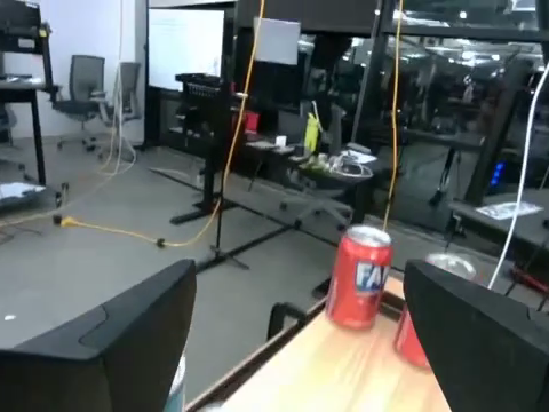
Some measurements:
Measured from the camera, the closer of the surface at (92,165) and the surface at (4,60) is the surface at (4,60).
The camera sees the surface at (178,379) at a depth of 0.20 meters.
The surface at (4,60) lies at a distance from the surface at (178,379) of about 3.93 meters.
